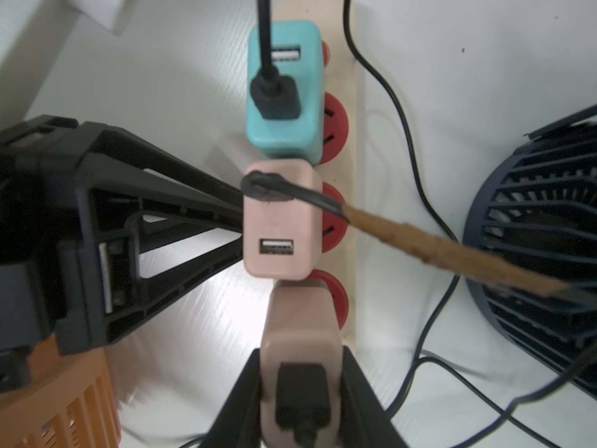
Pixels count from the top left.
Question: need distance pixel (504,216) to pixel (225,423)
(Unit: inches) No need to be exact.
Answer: The distance is about 6 in.

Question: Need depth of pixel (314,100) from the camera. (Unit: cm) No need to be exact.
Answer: Approximately 8 cm.

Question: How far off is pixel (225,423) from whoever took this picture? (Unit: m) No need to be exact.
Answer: Around 0.06 m.

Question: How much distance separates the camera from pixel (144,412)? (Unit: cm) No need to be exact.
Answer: The depth is 18 cm.

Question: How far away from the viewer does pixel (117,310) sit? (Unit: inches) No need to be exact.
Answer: It's roughly 4 in from the lens.

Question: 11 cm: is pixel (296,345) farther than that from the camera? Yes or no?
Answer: No

